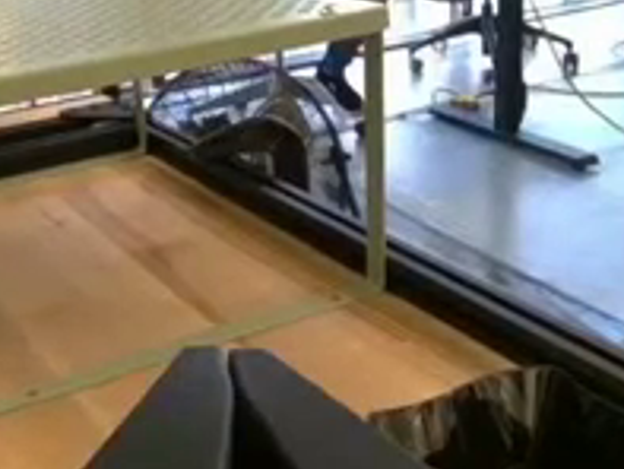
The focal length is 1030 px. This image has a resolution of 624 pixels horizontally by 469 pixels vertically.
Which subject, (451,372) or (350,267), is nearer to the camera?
(451,372)

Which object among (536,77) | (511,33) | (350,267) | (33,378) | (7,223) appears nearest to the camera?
(33,378)

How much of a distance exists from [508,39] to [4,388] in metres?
3.277

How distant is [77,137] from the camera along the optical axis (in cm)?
79.2

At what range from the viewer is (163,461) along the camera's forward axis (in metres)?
0.077

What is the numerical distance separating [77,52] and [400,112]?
3.516m

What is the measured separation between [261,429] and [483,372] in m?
0.404

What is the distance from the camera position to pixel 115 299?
1.833 feet

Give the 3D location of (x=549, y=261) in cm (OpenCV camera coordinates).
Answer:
(57.6, 6.6, 270.3)

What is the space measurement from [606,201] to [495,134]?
64.7 cm

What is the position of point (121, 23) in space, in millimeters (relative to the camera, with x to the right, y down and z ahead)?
(-96, -106, 506)

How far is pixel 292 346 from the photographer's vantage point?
0.507 metres

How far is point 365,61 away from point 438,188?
2.709 m

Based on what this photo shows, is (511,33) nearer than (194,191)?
No

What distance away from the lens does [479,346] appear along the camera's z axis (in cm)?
50.3

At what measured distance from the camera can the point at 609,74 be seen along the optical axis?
4.178 m

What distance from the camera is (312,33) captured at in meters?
0.486

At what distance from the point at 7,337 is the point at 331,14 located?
22.9 centimetres

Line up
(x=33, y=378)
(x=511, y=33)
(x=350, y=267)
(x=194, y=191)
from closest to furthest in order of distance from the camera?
(x=33, y=378), (x=350, y=267), (x=194, y=191), (x=511, y=33)

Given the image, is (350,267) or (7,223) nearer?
(350,267)

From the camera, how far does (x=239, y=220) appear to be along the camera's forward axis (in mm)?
660

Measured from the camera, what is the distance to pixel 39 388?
18.47 inches

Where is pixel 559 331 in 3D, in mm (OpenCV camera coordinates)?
(106, 43, 480)
